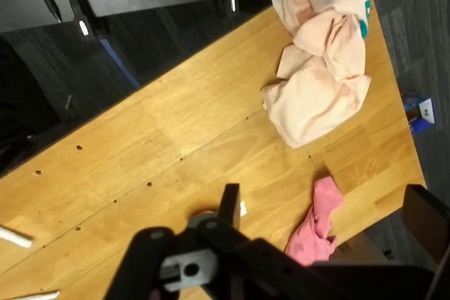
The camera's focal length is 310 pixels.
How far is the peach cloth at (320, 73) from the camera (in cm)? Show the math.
Physical size ≈ 14.7 cm
Edges: (277, 73), (363, 73)
Size in pixels = 363 - 277 = 86 px
Depth = focal length * physical size / size in pixels = 310 * 14.7 / 86 = 53.0 cm
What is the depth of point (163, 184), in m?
0.58
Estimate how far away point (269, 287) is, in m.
0.08
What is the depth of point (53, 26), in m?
1.14
